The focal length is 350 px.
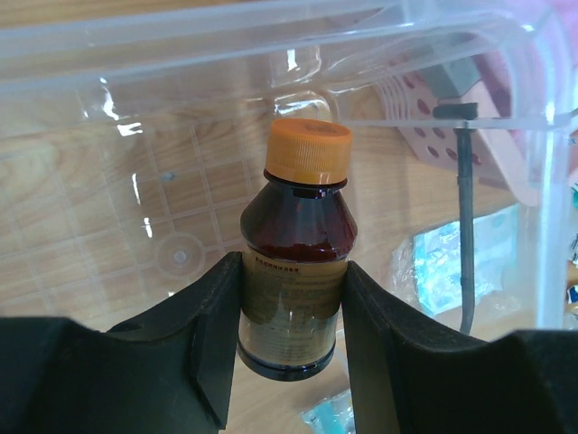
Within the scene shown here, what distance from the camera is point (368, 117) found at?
7.95 inches

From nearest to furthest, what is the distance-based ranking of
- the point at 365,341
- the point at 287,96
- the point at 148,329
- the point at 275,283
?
1. the point at 148,329
2. the point at 365,341
3. the point at 275,283
4. the point at 287,96

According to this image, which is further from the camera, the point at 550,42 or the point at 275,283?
the point at 275,283

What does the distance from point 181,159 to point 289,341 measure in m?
0.104

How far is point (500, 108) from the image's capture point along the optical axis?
0.126m

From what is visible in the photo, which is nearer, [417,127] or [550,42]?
[550,42]

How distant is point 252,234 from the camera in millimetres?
123

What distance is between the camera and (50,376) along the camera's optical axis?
0.120 feet

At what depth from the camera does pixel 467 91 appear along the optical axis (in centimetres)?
12.1

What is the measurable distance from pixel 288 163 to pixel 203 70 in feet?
0.288

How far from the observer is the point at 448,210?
9.25 inches

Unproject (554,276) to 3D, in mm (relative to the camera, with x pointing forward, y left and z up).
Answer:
(103, -77, -17)

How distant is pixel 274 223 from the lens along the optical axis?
0.392ft

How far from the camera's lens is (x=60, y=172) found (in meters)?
0.162

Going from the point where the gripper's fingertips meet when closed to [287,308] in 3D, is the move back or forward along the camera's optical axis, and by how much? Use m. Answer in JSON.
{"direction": "back", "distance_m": 0.023}

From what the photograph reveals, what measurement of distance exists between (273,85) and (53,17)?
0.098 m

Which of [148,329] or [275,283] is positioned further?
[275,283]

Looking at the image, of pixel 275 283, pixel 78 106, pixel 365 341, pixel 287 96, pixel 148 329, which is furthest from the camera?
pixel 287 96

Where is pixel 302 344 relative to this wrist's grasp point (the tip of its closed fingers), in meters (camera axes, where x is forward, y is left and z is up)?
(-0.017, -0.004, -0.028)

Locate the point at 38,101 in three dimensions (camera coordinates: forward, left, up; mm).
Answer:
(153, 112, 52)

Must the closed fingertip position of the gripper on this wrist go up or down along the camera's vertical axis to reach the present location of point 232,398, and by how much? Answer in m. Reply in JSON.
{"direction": "down", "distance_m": 0.093}

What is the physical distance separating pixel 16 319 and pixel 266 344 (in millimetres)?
108

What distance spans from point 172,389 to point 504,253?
0.262 m

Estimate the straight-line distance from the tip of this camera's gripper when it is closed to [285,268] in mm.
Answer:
29

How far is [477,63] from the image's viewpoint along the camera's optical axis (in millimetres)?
118

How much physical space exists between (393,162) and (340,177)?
0.107 m

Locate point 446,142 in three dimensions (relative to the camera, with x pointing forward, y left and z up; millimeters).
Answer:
(172, -74, 38)
